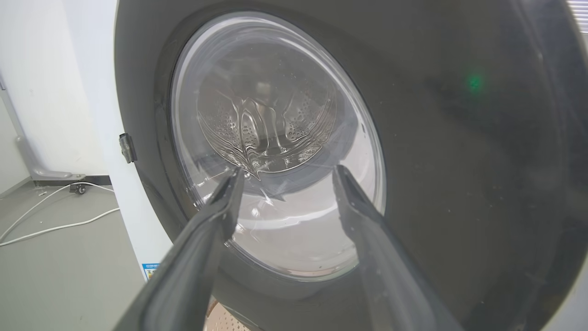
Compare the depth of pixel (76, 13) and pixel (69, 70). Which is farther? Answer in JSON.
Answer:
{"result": "pixel (69, 70)"}
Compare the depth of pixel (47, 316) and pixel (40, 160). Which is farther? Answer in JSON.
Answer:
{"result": "pixel (40, 160)"}
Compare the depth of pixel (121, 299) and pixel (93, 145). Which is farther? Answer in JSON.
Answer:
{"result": "pixel (93, 145)"}
